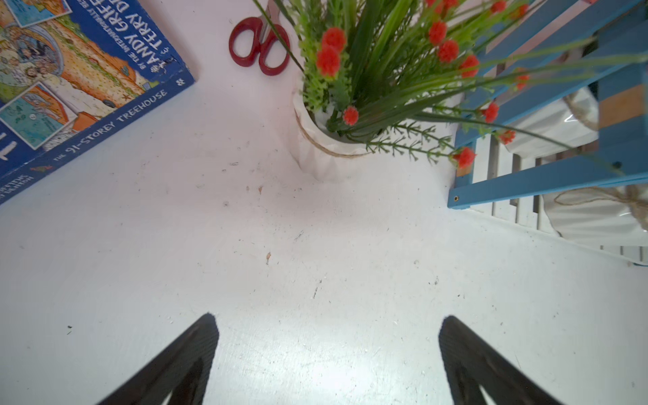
Are my fingertips within 0.64 m of the blue book? Answer yes or no.
yes
